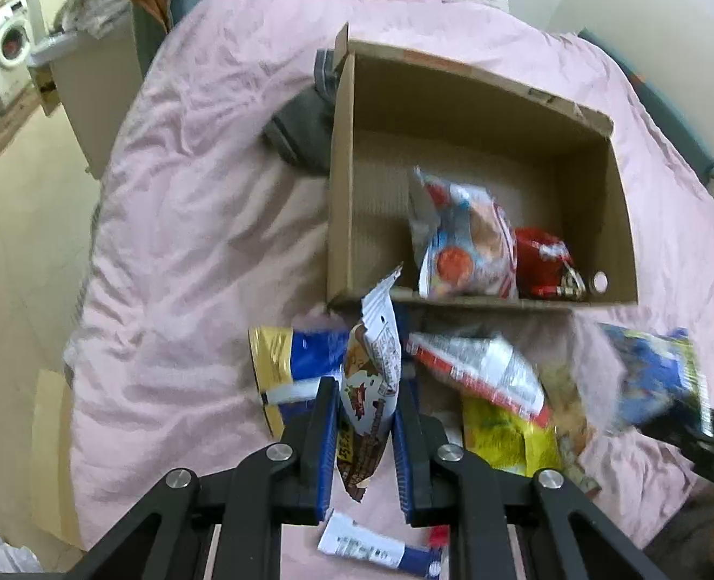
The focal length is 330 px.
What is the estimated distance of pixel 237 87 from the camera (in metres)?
0.346

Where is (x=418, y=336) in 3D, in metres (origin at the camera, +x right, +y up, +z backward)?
(0.039, -0.029, -0.205)

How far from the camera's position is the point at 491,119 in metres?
0.268

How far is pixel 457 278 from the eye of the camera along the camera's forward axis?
23.4cm

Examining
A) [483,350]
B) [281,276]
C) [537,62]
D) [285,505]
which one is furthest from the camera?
[537,62]

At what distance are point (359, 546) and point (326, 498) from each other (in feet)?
0.479

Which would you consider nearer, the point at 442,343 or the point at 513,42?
the point at 442,343

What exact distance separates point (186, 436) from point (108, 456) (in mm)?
62

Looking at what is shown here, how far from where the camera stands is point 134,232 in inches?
9.80

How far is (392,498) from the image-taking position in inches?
7.79

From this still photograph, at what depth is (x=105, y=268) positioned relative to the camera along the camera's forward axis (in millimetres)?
236

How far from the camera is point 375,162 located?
0.299 m

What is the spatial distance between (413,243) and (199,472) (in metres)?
0.237

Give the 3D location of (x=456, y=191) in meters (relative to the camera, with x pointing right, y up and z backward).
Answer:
(0.078, 0.078, -0.246)

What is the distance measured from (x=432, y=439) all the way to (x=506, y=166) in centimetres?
34.0

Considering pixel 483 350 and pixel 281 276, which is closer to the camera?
pixel 483 350

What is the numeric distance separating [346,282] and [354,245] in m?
0.107

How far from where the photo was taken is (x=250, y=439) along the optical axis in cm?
20.2

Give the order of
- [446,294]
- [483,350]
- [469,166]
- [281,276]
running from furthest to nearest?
[469,166], [281,276], [446,294], [483,350]

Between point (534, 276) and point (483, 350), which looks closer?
point (483, 350)

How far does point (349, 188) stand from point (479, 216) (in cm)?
11.5

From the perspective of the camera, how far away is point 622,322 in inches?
12.84

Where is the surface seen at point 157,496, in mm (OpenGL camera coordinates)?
(-45, -45, -53)
